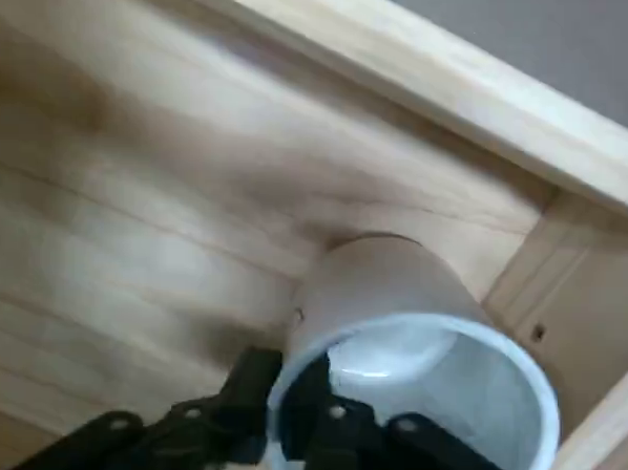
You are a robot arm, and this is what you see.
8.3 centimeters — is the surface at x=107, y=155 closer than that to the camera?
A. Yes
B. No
B
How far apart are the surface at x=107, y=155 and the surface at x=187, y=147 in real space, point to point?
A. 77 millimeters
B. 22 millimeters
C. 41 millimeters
C
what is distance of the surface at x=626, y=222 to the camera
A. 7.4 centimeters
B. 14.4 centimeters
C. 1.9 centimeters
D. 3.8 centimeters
B
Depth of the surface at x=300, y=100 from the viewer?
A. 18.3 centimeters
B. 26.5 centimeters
A
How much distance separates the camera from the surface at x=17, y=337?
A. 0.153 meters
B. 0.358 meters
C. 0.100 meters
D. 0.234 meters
D
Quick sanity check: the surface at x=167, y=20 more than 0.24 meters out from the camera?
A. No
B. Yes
A
